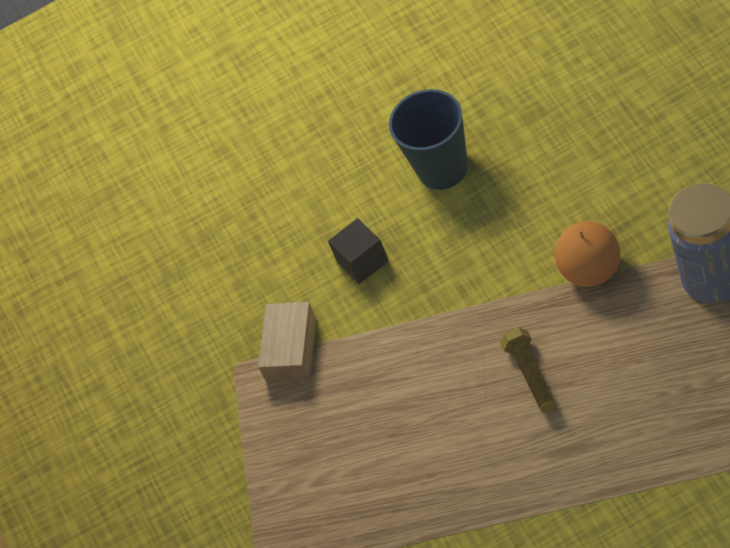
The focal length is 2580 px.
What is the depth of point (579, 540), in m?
2.312
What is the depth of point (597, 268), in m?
2.418
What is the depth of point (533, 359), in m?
2.413
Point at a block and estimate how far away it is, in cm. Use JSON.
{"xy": [287, 342], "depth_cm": 246.7}
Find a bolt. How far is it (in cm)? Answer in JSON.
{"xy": [528, 366], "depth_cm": 240.3}
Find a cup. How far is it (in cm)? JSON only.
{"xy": [431, 137], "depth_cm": 257.4}
